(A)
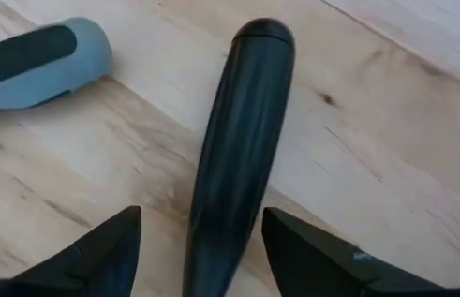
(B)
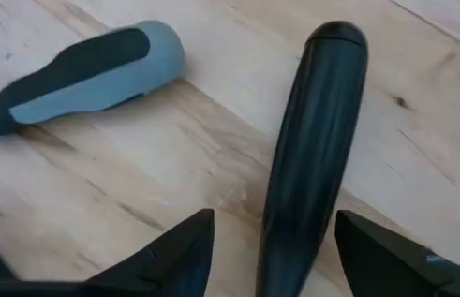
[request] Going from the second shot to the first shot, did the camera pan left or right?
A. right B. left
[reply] A
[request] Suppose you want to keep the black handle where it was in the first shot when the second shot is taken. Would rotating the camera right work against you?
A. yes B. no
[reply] B
